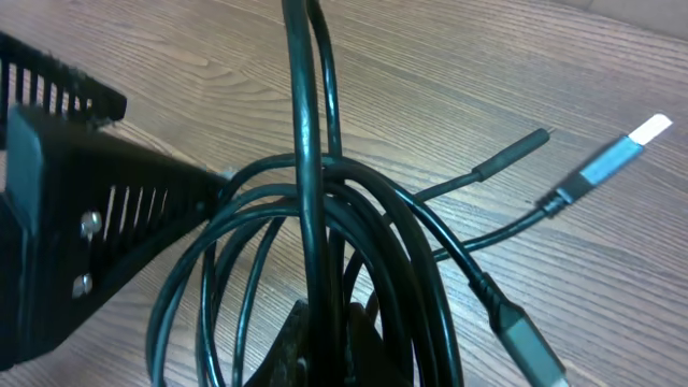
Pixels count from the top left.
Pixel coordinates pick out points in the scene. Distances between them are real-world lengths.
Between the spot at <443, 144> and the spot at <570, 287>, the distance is 18.9 cm.
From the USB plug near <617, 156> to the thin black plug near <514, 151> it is 10.0 cm.
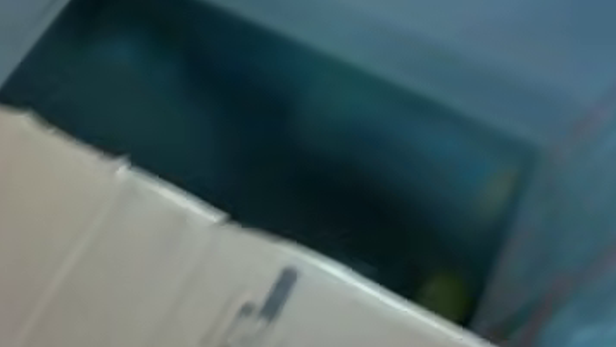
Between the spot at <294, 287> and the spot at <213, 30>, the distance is 231.6 cm.
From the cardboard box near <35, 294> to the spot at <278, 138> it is 193.7 cm.
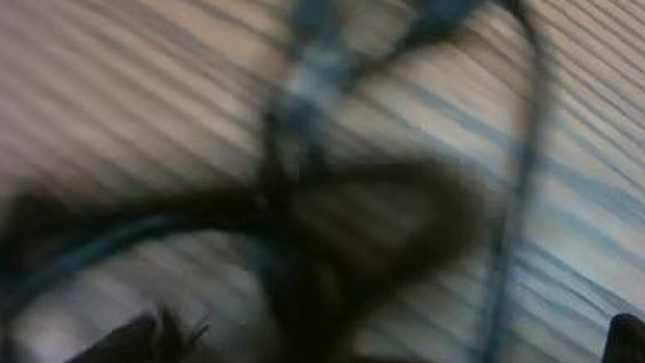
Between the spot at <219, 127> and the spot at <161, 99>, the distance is 1.9 cm.
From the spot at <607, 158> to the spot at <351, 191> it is 7.0 cm.
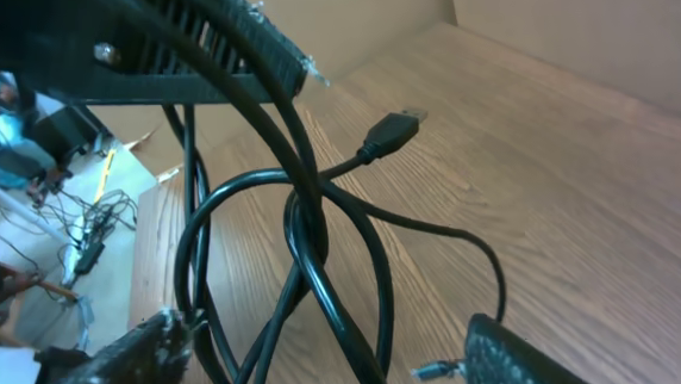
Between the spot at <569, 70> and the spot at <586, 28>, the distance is 8.1 cm.
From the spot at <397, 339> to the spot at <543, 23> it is 53.8 cm.
